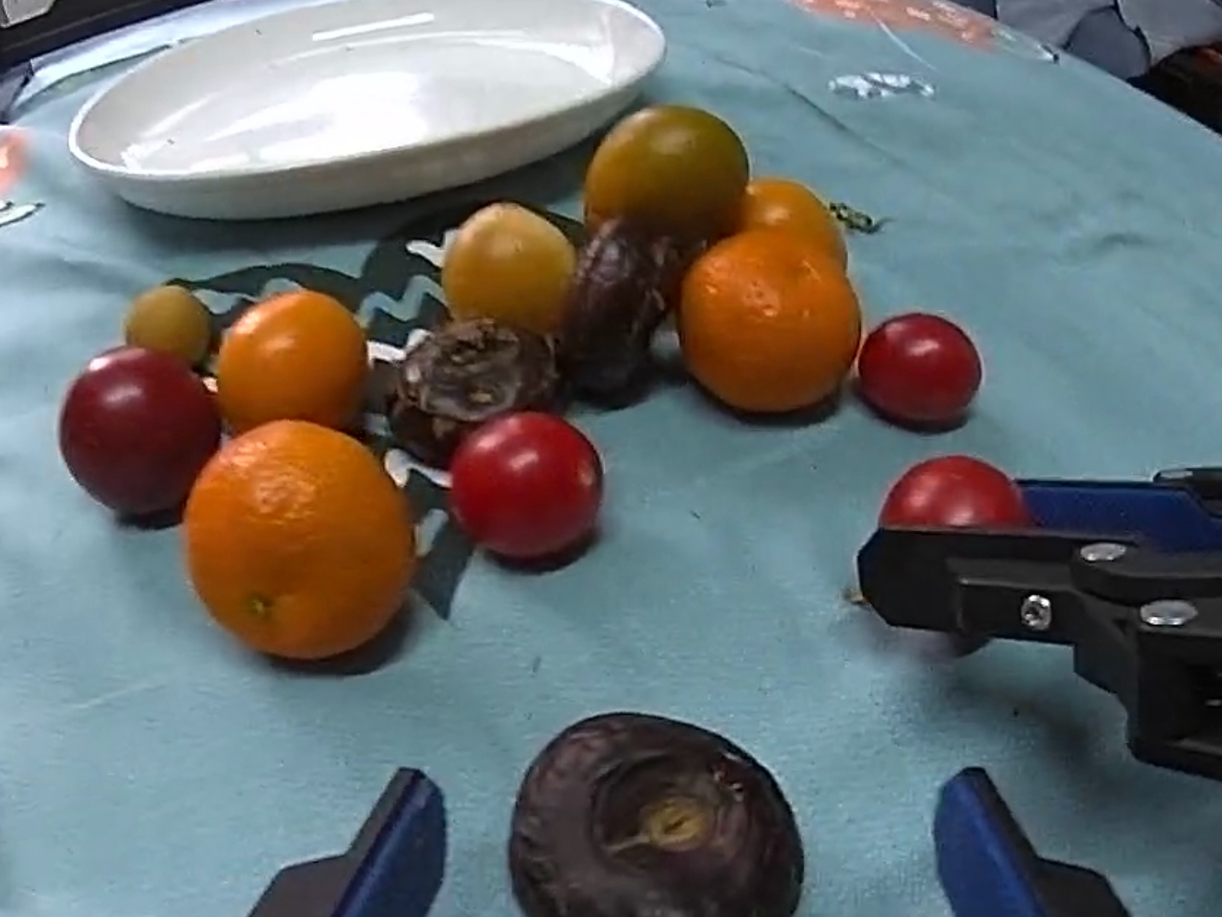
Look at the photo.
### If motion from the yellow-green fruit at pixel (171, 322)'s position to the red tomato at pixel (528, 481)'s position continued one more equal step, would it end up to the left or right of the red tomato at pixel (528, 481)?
right

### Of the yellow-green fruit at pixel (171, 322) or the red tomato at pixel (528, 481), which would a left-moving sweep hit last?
the yellow-green fruit

